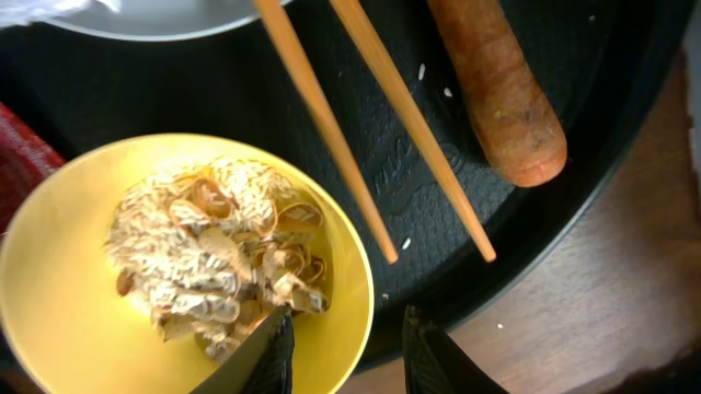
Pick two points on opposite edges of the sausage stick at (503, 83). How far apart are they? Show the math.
True size ≈ 2.6 cm
Endpoints: (465, 100), (531, 71)
Apparent size = √((531 - 465)² + (100 - 71)²) = 72 px
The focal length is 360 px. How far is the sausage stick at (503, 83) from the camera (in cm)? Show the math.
Distance from the camera = focal length × true size / apparent size = 360 × 2.6 / 72 = 13.0 cm
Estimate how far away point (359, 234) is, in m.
0.170
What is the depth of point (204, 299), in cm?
15.3
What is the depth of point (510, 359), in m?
0.207
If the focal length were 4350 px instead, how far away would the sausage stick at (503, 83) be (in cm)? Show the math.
Distance from the camera = focal length × true size / apparent size = 4350 × 2.6 / 72 = 157.1 cm
